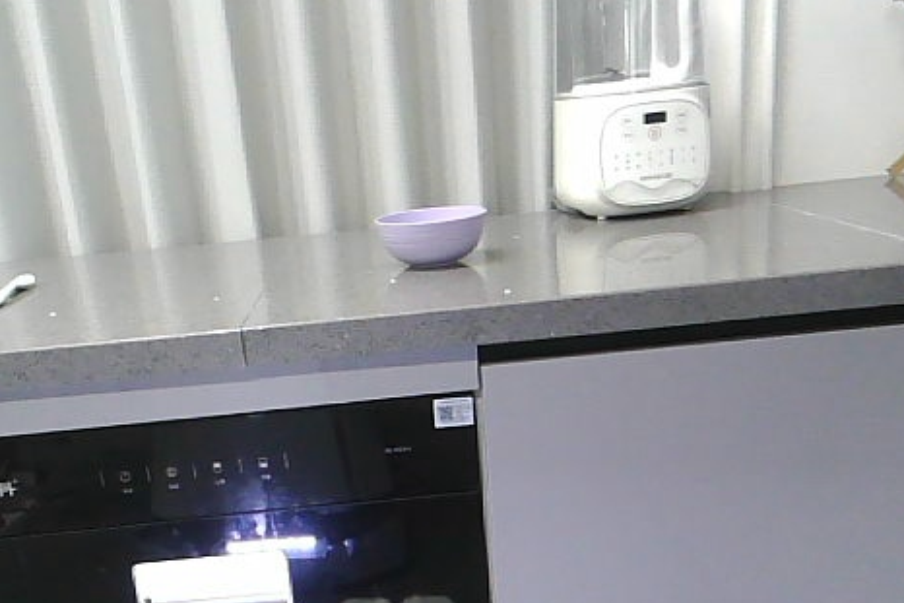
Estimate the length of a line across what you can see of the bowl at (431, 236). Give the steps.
Actual size ≈ 11.6 cm
Edge pixels: (382, 241), (481, 232)
Size in pixels = sqrt((481 - 382)^2 + (241 - 232)^2) = 99 px
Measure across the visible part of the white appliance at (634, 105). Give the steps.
Actual size ≈ 20.6 cm
Edge pixels: (555, 105), (709, 105)
Size in pixels = 709 - 555 = 154 px
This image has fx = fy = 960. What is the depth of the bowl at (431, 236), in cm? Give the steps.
Distance from the camera = focal length * actual size / size in pixels = 960 * 11.6 / 99 = 112.5 cm
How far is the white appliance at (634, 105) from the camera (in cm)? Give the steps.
Distance from the camera = focal length * actual size / size in pixels = 960 * 20.6 / 154 = 128.4 cm
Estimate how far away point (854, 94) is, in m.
1.491
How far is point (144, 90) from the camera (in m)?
1.470
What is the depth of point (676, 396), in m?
0.977
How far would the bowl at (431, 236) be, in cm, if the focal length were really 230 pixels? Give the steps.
Distance from the camera = focal length * actual size / size in pixels = 230 * 11.6 / 99 = 26.9 cm
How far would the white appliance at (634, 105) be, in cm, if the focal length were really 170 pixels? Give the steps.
Distance from the camera = focal length * actual size / size in pixels = 170 * 20.6 / 154 = 22.7 cm
